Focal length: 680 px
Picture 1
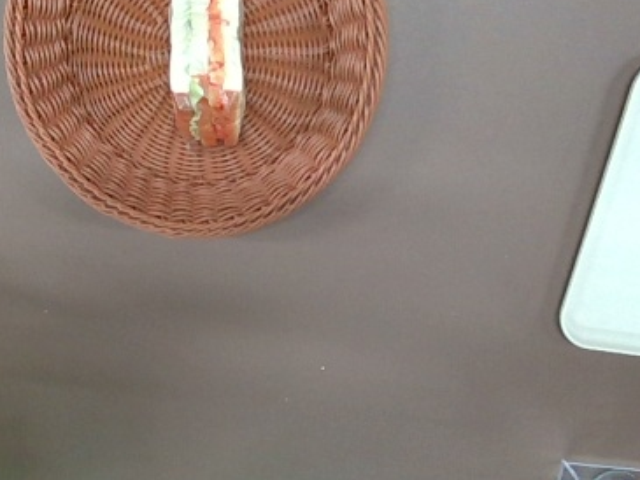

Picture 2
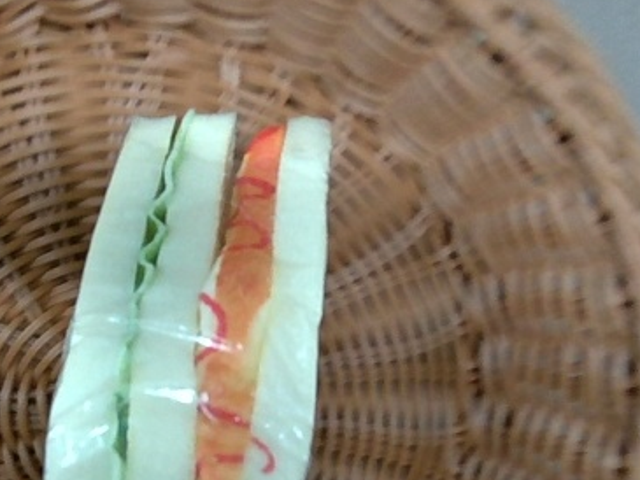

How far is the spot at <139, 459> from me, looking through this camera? 4.4 in
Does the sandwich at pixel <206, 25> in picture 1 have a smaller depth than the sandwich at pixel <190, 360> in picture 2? no
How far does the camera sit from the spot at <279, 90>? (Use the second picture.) 7.6 in
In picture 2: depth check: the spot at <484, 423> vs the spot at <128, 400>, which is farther the spot at <484, 423>
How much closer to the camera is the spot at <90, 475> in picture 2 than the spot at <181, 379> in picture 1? 21.5 in
